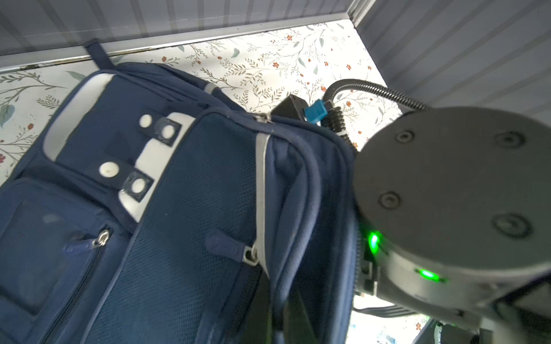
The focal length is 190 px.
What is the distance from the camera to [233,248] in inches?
4.75

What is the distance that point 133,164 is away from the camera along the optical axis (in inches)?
7.96

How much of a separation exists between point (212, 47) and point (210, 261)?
1.363 feet

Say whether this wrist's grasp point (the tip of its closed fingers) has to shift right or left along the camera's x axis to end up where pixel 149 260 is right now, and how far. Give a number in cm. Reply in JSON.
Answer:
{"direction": "left", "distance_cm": 9.7}

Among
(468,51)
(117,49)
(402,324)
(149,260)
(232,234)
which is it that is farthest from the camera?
(468,51)

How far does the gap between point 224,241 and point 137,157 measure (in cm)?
15.1

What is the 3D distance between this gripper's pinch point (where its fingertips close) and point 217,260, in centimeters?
4.9

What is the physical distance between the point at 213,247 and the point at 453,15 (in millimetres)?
663

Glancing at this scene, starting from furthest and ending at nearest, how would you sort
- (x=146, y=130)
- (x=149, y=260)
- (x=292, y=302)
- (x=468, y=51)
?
1. (x=468, y=51)
2. (x=146, y=130)
3. (x=149, y=260)
4. (x=292, y=302)

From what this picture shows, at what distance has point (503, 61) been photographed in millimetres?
400

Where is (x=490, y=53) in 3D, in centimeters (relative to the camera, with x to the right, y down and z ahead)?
(46.1, -23.7, 41.1)

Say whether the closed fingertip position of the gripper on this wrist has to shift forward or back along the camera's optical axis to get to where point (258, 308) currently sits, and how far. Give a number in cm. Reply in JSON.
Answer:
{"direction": "back", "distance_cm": 2.5}

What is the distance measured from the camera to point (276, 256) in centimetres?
8.0

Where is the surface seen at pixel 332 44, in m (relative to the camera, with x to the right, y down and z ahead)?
(0.154, -0.323, 0.522)

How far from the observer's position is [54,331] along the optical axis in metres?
0.144

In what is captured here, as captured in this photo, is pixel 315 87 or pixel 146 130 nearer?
pixel 146 130

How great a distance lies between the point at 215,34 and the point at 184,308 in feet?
1.551

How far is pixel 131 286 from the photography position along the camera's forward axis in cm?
14.7

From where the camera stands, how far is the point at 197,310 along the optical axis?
0.125 meters

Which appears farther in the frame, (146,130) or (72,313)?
(146,130)

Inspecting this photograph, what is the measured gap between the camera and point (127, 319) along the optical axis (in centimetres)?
14.2

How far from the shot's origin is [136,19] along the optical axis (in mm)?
349

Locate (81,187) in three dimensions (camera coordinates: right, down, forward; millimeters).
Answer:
(-196, 15, 195)

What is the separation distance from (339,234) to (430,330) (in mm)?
522

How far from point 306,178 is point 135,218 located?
6.87 inches

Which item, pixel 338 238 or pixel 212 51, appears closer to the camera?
pixel 338 238

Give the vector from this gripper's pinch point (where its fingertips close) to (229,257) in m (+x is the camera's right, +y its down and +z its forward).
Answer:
(-0.028, 0.000, 0.028)
